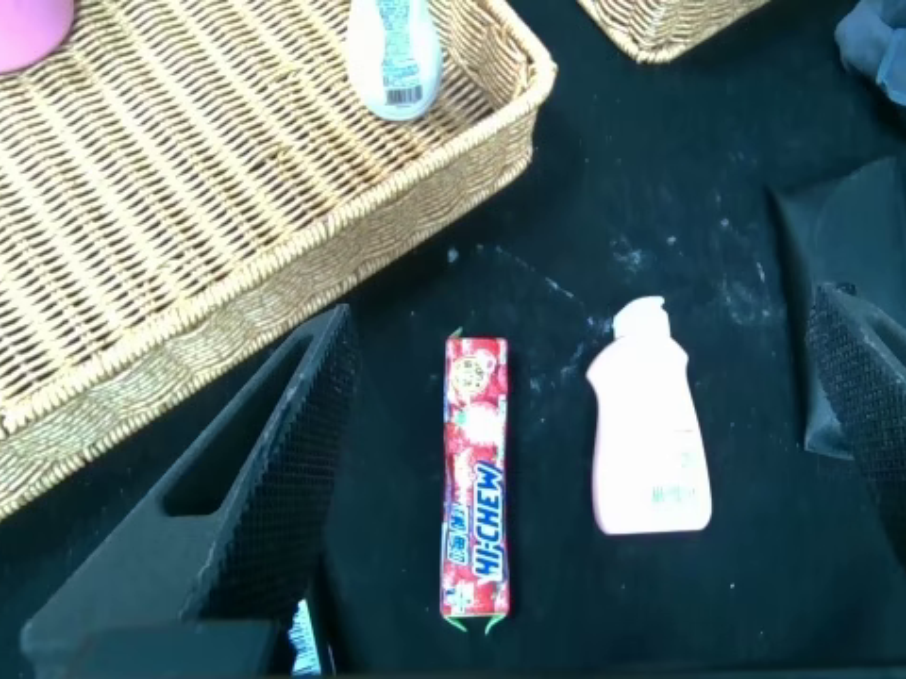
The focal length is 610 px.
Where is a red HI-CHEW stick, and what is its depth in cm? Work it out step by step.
Position in the image: (476, 591)
Edges: (474, 338), (474, 615)
Size in the image = 615 - 338 = 277 px
Physical size ≈ 12.5 cm
Distance from the camera = focal length * physical size / size in the image = 610 * 12.5 / 277 = 27.5 cm
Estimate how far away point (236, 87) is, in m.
0.33
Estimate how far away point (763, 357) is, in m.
0.34
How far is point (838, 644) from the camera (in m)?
0.29
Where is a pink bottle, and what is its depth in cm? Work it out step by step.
Position in the image: (652, 498)
Edges: (643, 299), (653, 531)
Size in the image = sqrt((653 - 643)^2 + (531 - 299)^2) = 232 px
Physical size ≈ 11.4 cm
Distance from the camera = focal length * physical size / size in the image = 610 * 11.4 / 232 = 30.0 cm
